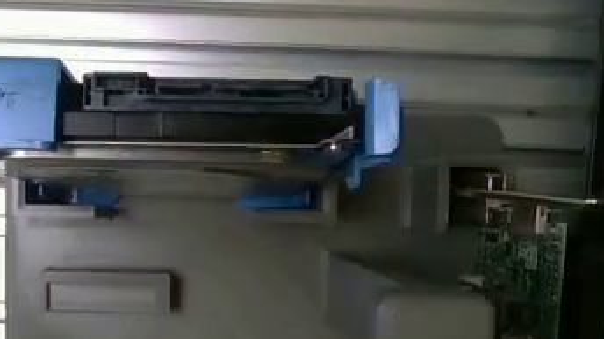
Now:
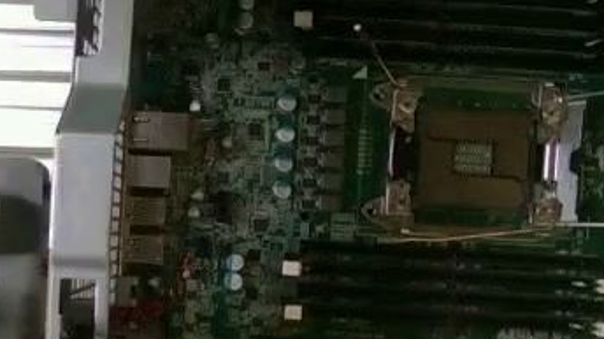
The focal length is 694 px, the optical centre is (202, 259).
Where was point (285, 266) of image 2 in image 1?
out of view
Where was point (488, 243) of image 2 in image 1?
out of view
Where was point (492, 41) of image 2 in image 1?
out of view
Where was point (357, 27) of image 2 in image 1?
out of view
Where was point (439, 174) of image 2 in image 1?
out of view
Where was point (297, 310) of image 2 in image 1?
out of view
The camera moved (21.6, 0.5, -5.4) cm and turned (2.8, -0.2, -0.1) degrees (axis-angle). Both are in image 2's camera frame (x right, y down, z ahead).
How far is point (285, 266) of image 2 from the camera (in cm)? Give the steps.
In image 1: out of view, so can't triangulate
Depth by eye: about 32.3 cm
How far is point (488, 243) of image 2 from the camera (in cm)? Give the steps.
In image 1: out of view, so can't triangulate
Depth by eye: about 33.7 cm
